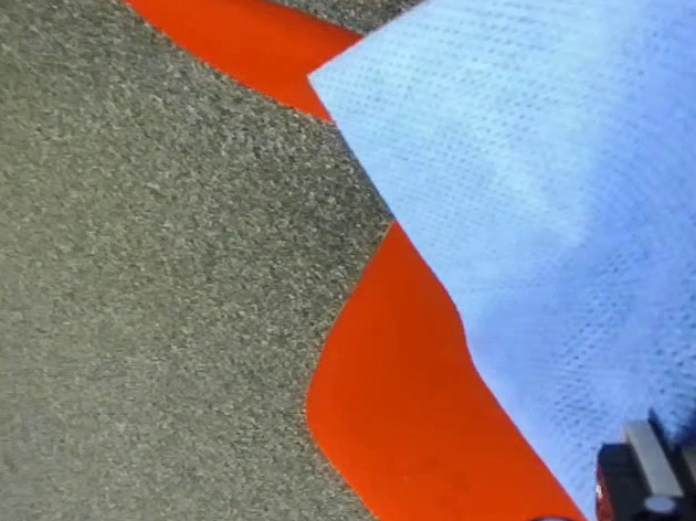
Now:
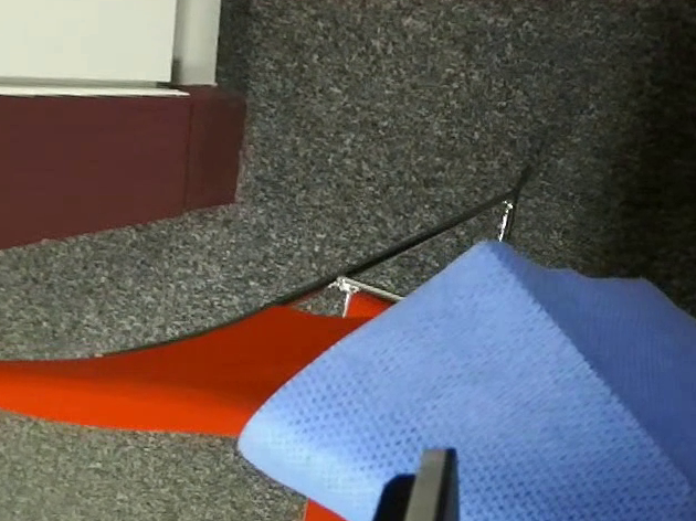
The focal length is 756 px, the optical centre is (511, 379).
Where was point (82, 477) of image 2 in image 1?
[136, 192]
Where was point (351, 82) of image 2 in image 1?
out of view
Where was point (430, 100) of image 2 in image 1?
out of view
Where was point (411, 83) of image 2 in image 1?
out of view
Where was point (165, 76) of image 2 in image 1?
out of view
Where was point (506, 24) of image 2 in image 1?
out of view
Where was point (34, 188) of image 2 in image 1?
out of view
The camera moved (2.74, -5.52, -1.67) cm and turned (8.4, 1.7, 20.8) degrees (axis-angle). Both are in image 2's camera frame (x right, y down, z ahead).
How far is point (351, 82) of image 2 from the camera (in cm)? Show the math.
Same point in image 1: out of view, so can't triangulate
Estimated depth ~ 103.7 cm
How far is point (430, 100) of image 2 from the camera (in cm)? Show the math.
Same point in image 1: out of view, so can't triangulate
Estimated depth ~ 100.4 cm
